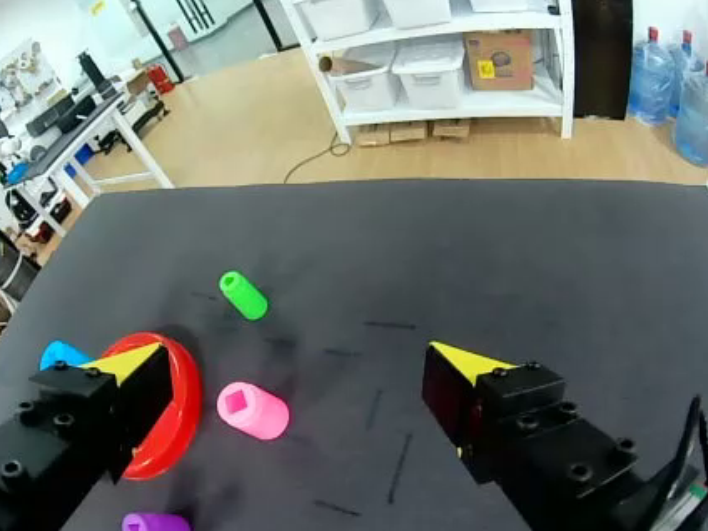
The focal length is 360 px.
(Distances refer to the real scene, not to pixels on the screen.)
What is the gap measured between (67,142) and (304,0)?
1.499 m

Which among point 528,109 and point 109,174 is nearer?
point 528,109

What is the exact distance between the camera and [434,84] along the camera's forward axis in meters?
1.310

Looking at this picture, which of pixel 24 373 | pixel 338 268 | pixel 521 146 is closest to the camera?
pixel 338 268

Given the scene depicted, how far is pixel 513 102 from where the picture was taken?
131.6 centimetres

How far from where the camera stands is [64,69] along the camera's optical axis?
282.2cm

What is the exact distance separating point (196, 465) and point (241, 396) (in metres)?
0.104

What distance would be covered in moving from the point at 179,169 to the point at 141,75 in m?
1.937

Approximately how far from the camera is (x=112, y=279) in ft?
1.519

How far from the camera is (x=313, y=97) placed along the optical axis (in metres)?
2.143

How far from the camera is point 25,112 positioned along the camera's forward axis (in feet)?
8.274

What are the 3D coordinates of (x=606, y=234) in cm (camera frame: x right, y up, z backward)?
(24.9, 2.1, -28.0)

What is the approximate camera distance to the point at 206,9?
2.702 metres

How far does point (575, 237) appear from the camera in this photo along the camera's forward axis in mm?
291

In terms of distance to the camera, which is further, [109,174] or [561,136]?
[109,174]

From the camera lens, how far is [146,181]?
2299 mm

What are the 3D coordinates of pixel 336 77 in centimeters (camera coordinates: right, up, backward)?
(-6.0, 82.2, -139.8)

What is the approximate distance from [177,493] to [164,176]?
85.60 inches

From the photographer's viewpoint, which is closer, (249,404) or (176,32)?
(249,404)

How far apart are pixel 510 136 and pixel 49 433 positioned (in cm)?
168.1

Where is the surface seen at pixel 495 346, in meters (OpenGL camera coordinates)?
(0.114, -0.067, -0.265)

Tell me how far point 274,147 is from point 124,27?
10.706 feet

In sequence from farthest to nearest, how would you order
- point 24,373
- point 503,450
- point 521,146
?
point 521,146 → point 24,373 → point 503,450
